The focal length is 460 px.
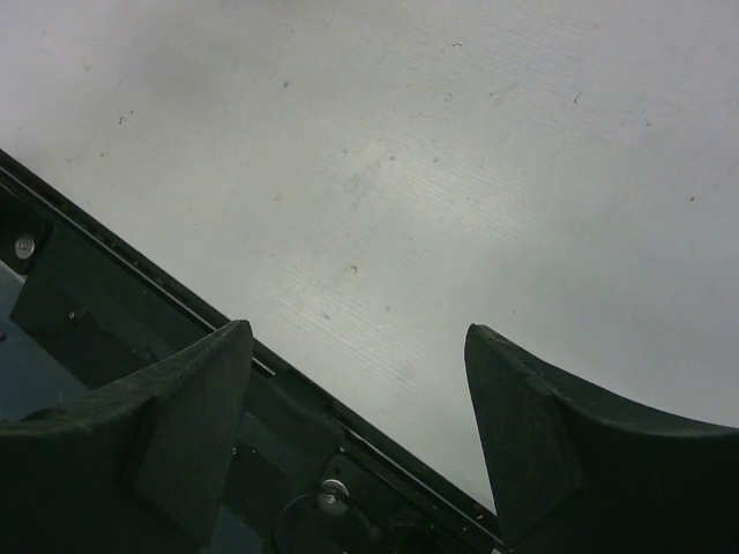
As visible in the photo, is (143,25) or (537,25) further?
(143,25)

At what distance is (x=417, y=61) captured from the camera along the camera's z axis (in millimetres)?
392

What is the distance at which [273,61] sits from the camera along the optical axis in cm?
43.6

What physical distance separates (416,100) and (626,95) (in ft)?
0.534

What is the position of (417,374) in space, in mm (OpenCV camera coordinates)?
(42, 83, 382)

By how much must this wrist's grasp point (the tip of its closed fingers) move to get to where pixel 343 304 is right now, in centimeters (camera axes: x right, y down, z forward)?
(-1.8, 0.7, 25.5)

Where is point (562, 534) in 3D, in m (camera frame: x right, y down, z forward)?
(0.034, 0.046, 0.079)

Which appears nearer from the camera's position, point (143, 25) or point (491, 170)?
point (491, 170)

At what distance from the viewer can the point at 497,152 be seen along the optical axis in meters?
0.369

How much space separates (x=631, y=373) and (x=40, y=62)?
0.696 m

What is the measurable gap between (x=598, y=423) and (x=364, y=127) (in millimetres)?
372

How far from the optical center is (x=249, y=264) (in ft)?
1.429

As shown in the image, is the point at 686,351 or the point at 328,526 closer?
the point at 686,351

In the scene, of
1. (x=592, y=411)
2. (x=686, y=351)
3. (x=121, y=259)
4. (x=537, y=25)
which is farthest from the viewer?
(x=121, y=259)

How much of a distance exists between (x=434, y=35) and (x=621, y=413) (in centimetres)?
38.9

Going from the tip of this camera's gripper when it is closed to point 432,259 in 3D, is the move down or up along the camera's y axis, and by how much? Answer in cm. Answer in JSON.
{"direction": "up", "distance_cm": 3.2}

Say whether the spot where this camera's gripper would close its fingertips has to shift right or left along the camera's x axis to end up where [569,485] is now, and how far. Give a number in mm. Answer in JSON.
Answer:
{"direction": "right", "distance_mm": 37}

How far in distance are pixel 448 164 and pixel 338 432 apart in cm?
25.0

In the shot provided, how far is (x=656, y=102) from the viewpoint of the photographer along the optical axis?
0.335 meters

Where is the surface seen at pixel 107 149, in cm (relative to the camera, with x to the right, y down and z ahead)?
(-28.6, -13.9, 49.6)

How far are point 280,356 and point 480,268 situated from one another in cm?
19.8

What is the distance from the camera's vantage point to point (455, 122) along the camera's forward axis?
0.380 metres

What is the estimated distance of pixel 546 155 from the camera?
0.357 metres

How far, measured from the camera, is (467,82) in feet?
1.243

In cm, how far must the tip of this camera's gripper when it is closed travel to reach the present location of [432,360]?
24.2

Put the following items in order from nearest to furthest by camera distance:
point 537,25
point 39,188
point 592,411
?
point 592,411 < point 537,25 < point 39,188

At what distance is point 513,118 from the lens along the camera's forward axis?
36.6 cm
